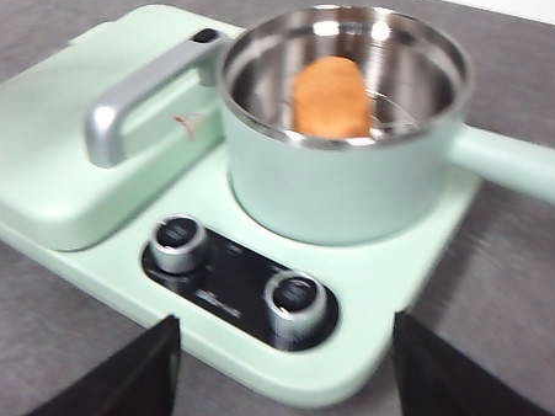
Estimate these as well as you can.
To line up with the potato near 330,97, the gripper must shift right.
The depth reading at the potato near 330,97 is 329 mm.
